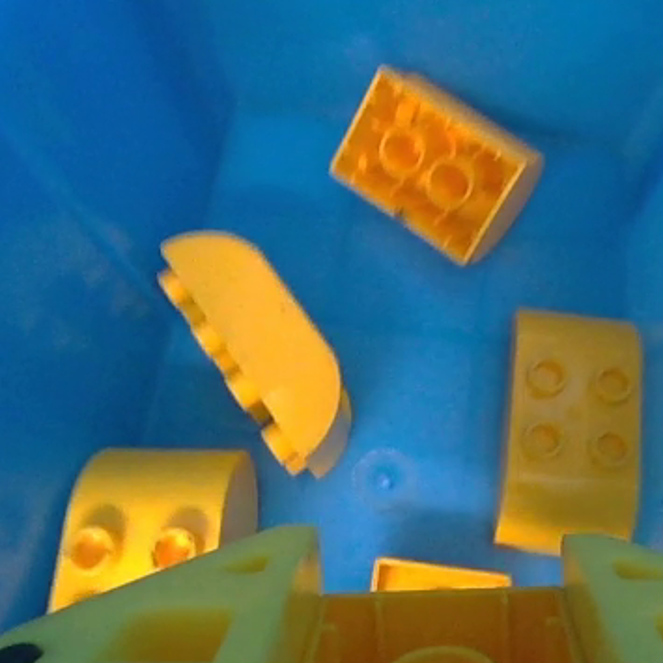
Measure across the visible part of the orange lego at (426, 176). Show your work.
Physical size ≈ 3.5 cm
Endpoints: (399, 219), (469, 109)
Apparent size = √((469 − 399)² + (219 − 109)²) = 130 px
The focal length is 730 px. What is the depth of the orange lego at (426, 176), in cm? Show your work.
Distance = focal length × physical size / apparent size = 730 × 3.5 / 130 = 19.7 cm
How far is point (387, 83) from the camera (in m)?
0.20
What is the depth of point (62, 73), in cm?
13.8
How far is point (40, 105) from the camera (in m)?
0.13
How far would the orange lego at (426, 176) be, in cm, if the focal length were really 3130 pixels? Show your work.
Distance = focal length × physical size / apparent size = 3130 × 3.5 / 130 = 84.3 cm
